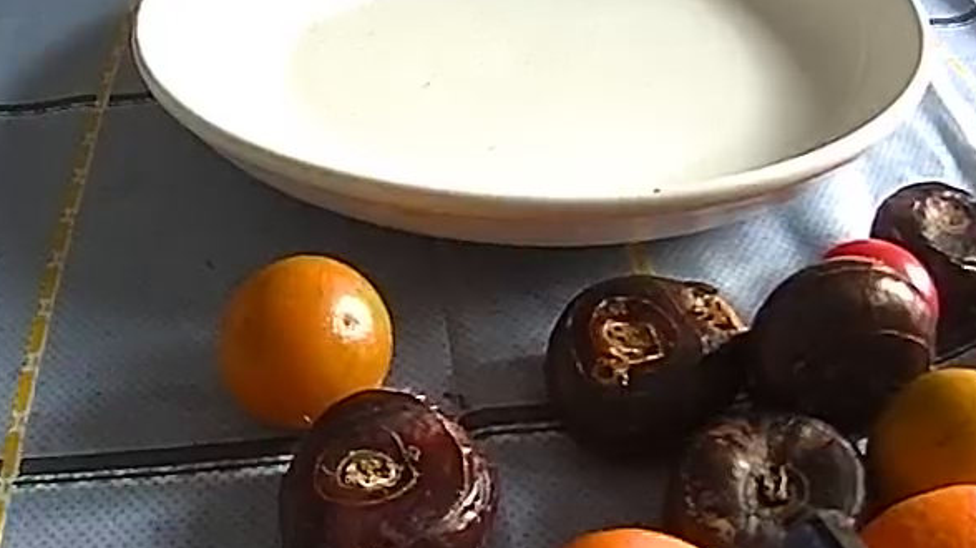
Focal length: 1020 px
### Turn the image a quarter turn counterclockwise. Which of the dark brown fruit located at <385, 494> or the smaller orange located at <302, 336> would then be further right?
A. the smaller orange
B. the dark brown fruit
B.

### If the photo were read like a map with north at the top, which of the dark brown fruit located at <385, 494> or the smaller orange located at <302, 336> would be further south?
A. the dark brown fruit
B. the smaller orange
A.

